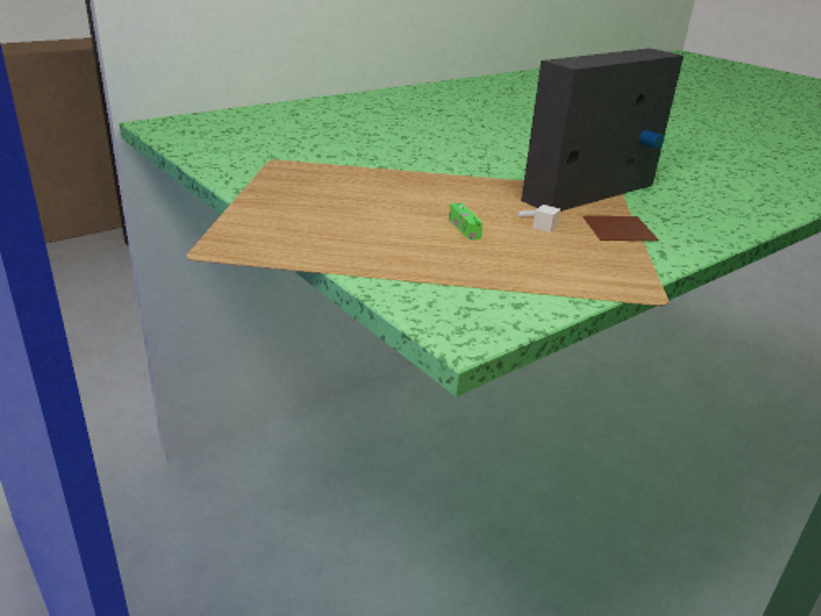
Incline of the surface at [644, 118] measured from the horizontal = 90°
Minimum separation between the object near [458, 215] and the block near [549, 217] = 8.0 cm
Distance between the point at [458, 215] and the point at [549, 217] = 11.4 cm
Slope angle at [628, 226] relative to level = 0°
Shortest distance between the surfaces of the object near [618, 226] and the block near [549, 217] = 4.2 cm
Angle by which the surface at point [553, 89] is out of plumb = 0°
